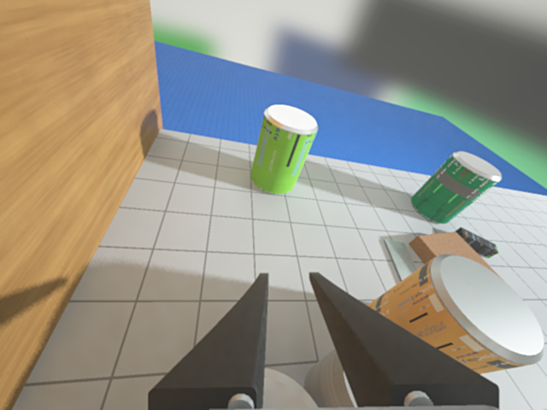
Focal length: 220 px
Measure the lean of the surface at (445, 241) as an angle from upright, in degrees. Around 90°.
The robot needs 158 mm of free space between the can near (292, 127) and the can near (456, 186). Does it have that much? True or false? True.
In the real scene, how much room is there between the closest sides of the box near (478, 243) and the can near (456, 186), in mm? Around 18 mm.
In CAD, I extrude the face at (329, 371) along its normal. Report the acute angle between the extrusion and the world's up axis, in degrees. Around 87°.
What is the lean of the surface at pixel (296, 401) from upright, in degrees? Around 17°.
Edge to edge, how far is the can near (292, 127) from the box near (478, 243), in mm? Around 288 mm.
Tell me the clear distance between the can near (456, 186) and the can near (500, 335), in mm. Around 219 mm.
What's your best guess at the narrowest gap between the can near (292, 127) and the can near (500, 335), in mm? Around 183 mm.
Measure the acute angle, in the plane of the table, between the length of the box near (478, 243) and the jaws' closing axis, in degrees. Around 29°.
